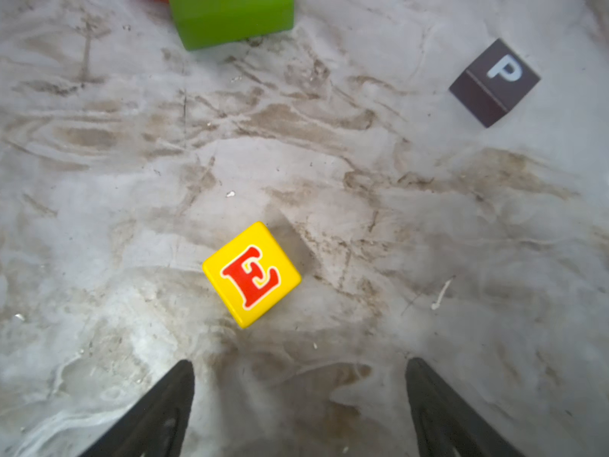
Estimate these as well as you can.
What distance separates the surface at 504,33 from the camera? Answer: 155 millimetres.
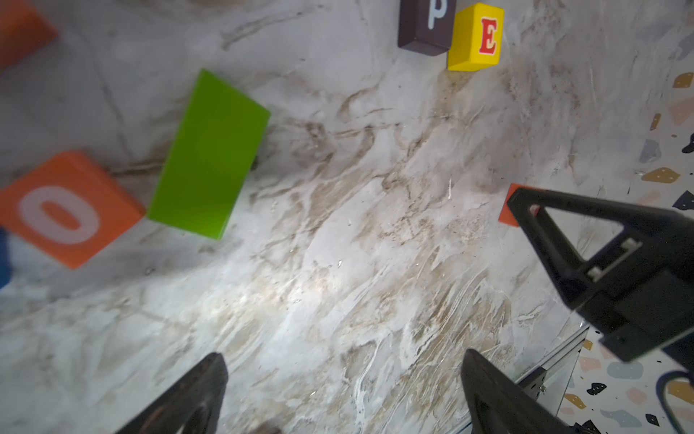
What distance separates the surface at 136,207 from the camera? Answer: 97 millimetres.
